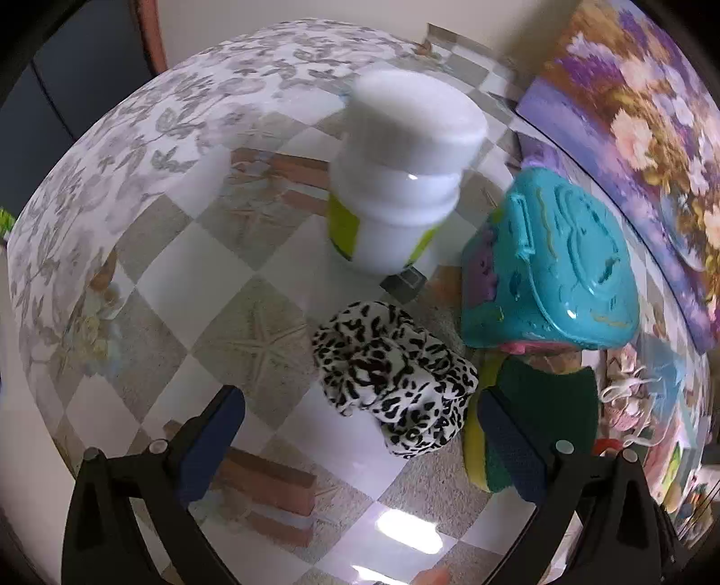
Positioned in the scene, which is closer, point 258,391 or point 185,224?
point 258,391

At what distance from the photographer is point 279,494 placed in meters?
0.120

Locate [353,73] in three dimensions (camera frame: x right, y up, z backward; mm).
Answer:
(-6, 272, -233)

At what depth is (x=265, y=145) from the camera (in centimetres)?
18.4

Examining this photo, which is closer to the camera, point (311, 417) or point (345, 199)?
point (345, 199)

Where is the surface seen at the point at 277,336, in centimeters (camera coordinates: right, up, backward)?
(-4.4, -1.5, -14.4)

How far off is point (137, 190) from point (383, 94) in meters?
0.220

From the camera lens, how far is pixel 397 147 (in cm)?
7.3

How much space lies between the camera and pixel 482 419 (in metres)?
0.099

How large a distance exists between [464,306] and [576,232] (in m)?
0.080

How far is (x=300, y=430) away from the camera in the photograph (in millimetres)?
132

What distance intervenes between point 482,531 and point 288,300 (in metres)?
0.192

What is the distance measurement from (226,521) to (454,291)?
0.198 metres

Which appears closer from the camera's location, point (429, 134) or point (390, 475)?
point (429, 134)

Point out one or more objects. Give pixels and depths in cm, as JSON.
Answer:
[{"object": "black-and-white leopard-print fabric scrunchie", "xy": [393, 380], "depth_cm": 10.6}]

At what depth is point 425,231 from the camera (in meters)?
0.111

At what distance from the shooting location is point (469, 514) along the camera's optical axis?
0.125m

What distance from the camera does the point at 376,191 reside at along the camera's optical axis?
3.68 inches
